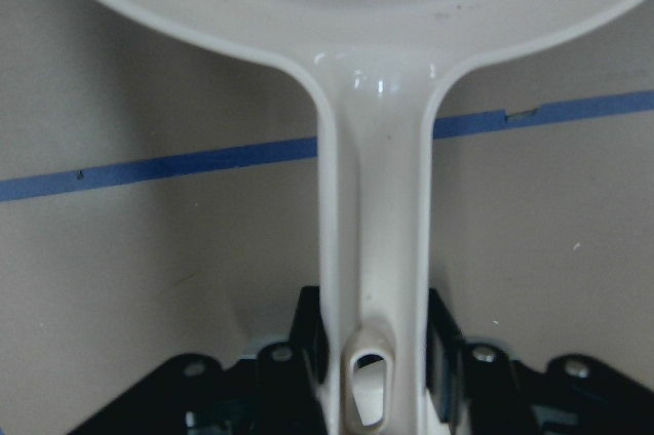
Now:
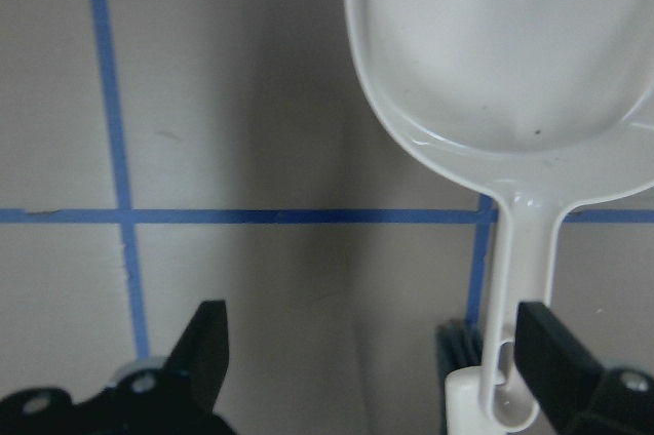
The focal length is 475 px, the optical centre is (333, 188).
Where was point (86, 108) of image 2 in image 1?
out of view
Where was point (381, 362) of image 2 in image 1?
hidden
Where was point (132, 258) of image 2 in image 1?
out of view
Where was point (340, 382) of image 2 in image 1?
hidden
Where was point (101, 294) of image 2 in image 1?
out of view
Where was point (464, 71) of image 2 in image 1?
out of view
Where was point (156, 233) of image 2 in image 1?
out of view
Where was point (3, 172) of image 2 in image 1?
out of view
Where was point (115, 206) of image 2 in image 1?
out of view
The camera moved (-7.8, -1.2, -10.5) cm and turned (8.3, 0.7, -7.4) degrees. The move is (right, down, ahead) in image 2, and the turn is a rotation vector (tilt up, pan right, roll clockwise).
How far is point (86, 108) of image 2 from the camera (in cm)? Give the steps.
In image 1: out of view, so can't triangulate
Depth: about 28.1 cm
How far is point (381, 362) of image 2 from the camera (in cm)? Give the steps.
In image 1: hidden, so can't triangulate
Depth: about 34.5 cm
